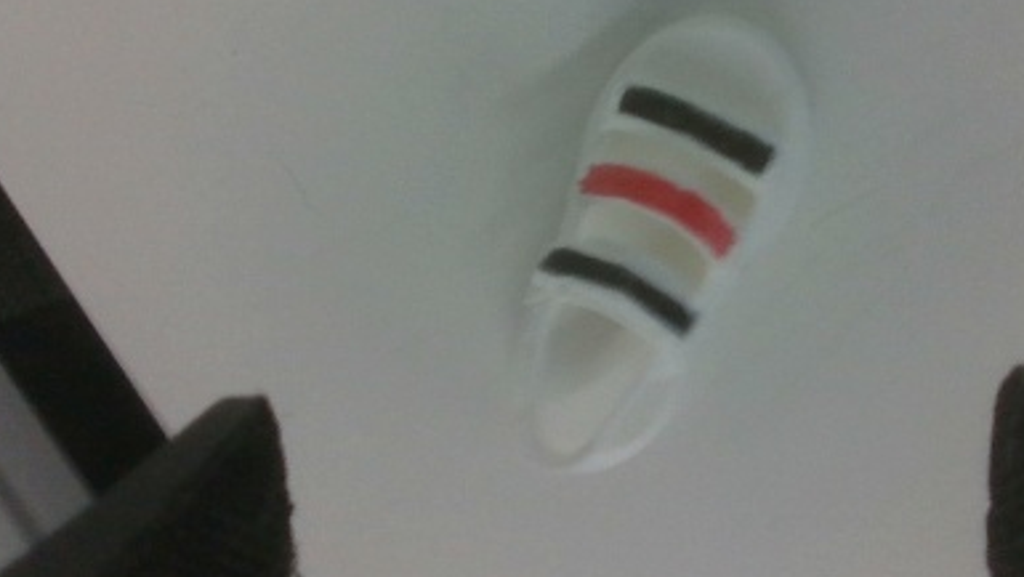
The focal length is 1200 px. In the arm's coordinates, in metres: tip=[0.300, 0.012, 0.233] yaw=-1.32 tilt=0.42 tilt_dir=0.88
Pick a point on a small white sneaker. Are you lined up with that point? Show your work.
Small white sneaker: pixel (695, 131)
Going straight down, the gripper lands at: (824, 239)
Offset right in the picture ≈ -0.027 m
Offset up in the picture ≈ 0.030 m
Picture right, in the arm's axes = (cos(yaw), sin(yaw)) = (cos(-1.32), sin(-1.32)) = (0.248, -0.969)
Picture up, in the arm's axes = (-sin(yaw), cos(yaw)) = (0.969, 0.248)
Move = offset right × picture right + offset up × picture up = -0.027 × (0.248, -0.969) + 0.030 × (0.969, 0.248) = (0.022, 0.034) m
New position = tip + move = (0.300, 0.012) + (0.022, 0.034) = (0.322, 0.046) m
Length of the move = √(0.022² + 0.034²) = 0.040 m
Lined up (within 0.02 m)? 0.040 ≥ 0.02, so no
